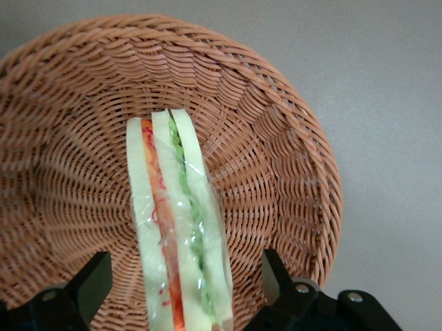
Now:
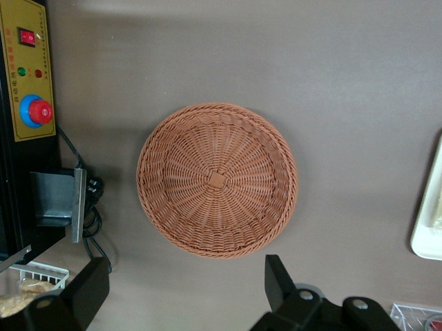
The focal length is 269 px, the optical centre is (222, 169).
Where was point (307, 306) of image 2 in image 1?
on the gripper
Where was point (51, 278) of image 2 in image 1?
out of view
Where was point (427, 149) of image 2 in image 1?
out of view
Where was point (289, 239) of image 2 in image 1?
out of view
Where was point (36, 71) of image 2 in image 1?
out of view
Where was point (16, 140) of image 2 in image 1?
out of view
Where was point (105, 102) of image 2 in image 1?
out of view
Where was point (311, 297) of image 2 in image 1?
on the gripper
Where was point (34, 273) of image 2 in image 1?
out of view
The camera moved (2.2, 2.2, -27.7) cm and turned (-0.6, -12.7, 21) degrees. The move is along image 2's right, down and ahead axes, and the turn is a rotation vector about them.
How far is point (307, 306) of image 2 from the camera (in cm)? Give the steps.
Same point in image 1: it moves with the camera, so can't triangulate
Estimated depth ≈ 9.8 cm
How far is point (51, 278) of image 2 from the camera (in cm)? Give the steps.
Same point in image 1: out of view, so can't triangulate
Estimated depth ≈ 61.9 cm
